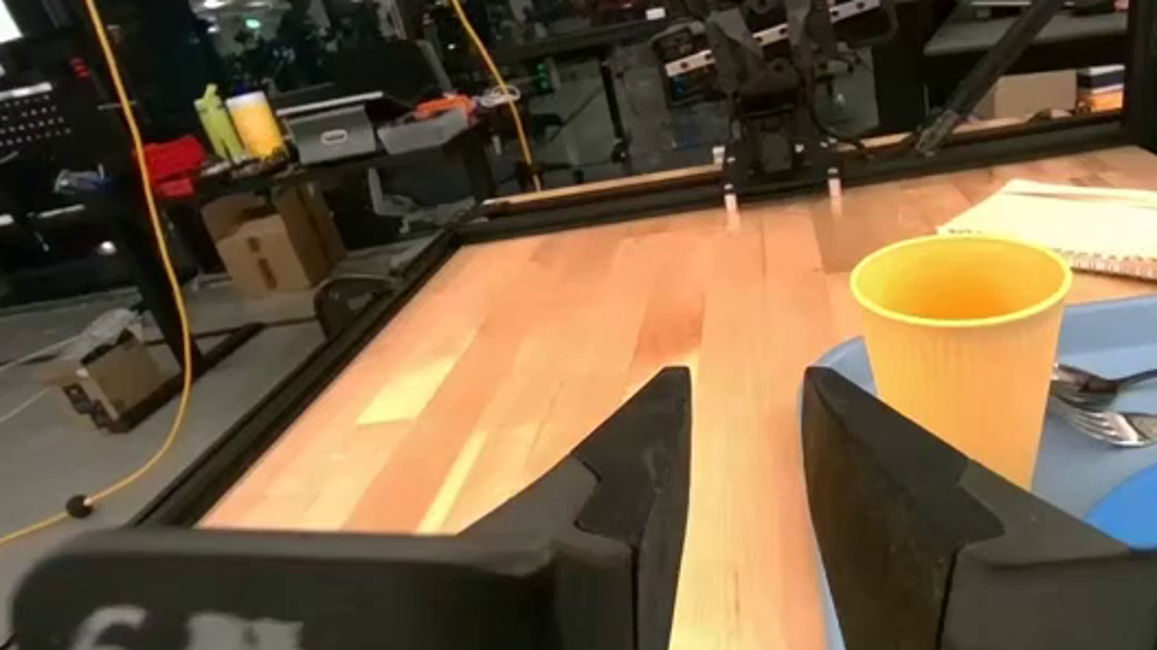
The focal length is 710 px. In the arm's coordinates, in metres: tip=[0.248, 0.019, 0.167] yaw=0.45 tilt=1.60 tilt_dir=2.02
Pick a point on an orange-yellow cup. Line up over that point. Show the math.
Orange-yellow cup: at (962, 295)
Where the gripper would land: below the image
Offset right in the image ≈ 0.107 m
Offset up in the image ≈ 0.208 m
Image right, in the arm's axes = (cos(yaw), sin(yaw)) = (cos(0.45), sin(0.45)) = (0.900, 0.435)
Image up, in the arm's axes = (-sin(yaw), cos(yaw)) = (-0.435, 0.900)
Move = offset right × image right + offset up × image up = 0.107 × (0.900, 0.435) + 0.208 × (-0.435, 0.900) = (0.006, 0.234) m
Goal = tip + move = (0.248, 0.019) + (0.006, 0.234) = (0.254, 0.253) m
Length of the move = √(0.006² + 0.234²) = 0.234 m
Already lined up (within 0.02 m)? 0.234 ≥ 0.02, so no
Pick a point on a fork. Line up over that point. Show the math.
Fork: at (1127, 429)
Where the gripper would land: below the image
Offset right in the image ≈ 0.188 m
Offset up in the image ≈ 0.215 m
Image right, in the arm's axes = (cos(yaw), sin(yaw)) = (cos(0.45), sin(0.45)) = (0.900, 0.435)
Image up, in the arm's axes = (-sin(yaw), cos(yaw)) = (-0.435, 0.900)
Move = offset right × image right + offset up × image up = 0.188 × (0.900, 0.435) + 0.215 × (-0.435, 0.900) = (0.076, 0.275) m
Goal = tip + move = (0.248, 0.019) + (0.076, 0.275) = (0.324, 0.294) m
Length of the move = √(0.076² + 0.275²) = 0.285 m
Already lined up (within 0.02 m)? 0.285 ≥ 0.02, so no
